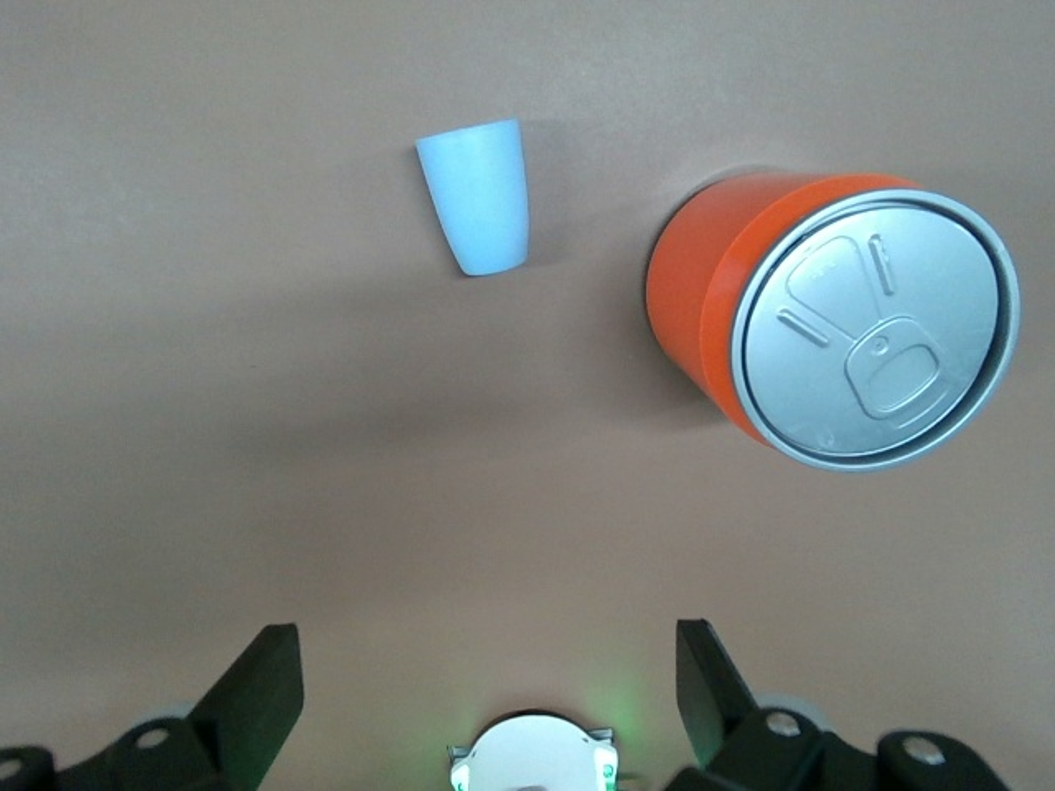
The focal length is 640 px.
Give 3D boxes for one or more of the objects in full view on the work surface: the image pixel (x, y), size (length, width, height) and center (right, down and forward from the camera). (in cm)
- orange can: [839, 322], [17.7, 15.9, 20.8], [18.9, -6.9, 45.5] cm

